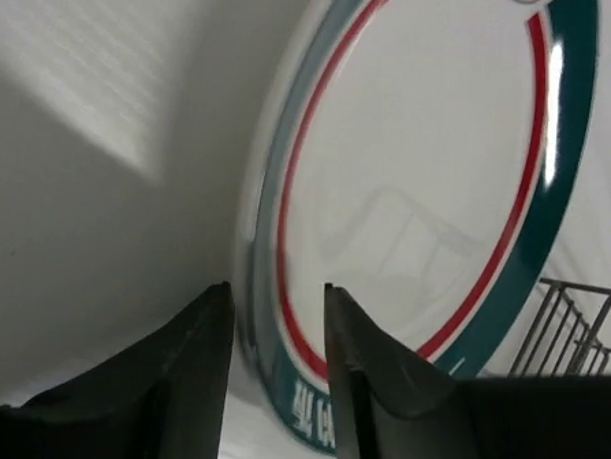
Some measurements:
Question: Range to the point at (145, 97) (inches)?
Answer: Roughly 4.6 inches.

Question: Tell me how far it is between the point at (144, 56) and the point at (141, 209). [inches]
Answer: Just about 1.3 inches.

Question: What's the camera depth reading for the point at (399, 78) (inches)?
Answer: Around 6.5 inches.

